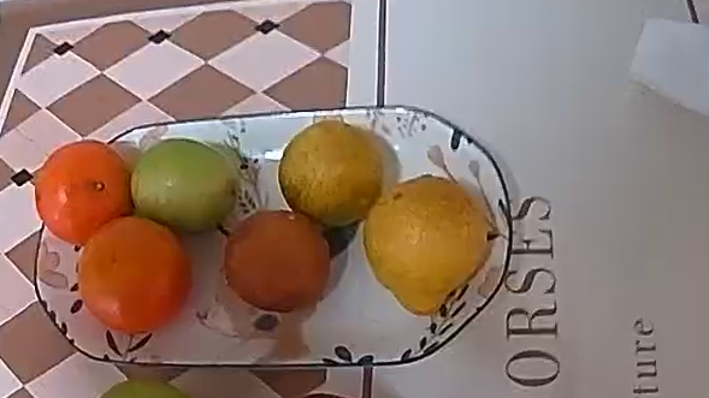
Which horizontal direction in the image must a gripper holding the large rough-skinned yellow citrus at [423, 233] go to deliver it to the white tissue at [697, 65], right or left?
right
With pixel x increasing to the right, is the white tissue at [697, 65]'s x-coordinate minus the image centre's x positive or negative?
positive
